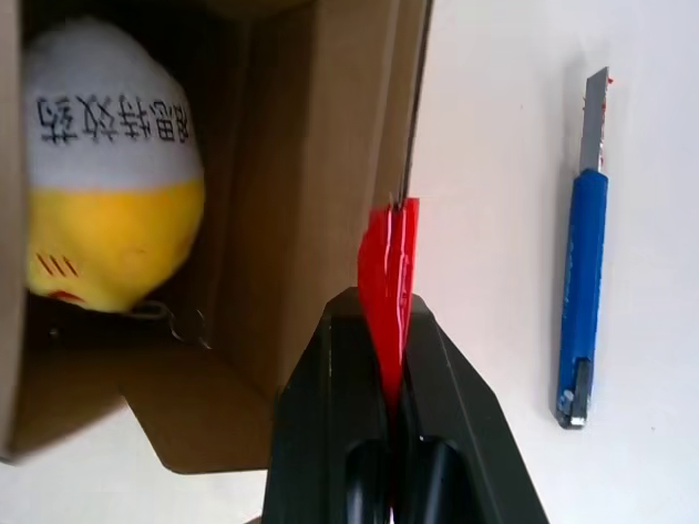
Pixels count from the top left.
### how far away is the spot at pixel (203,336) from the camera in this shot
167 mm.

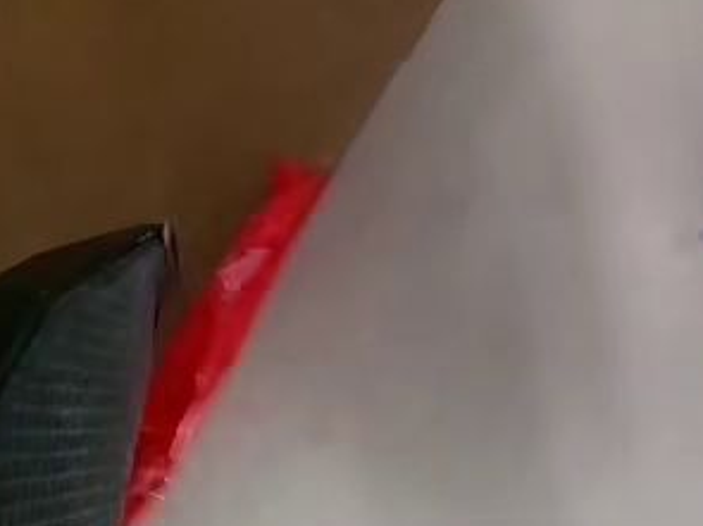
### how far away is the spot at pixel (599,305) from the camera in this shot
106 mm.

